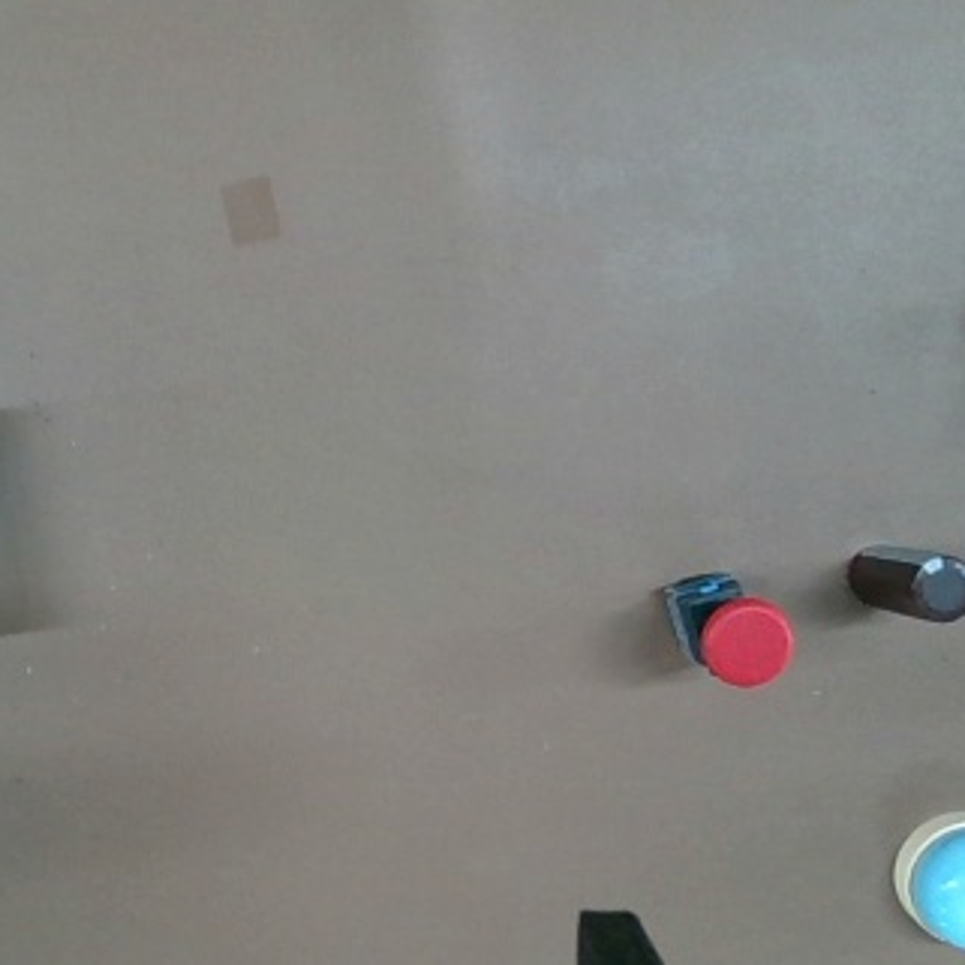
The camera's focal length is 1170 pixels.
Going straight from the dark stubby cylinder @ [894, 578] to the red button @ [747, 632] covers 8.6 cm.
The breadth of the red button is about 3.8 cm.
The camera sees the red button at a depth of 49.3 cm.
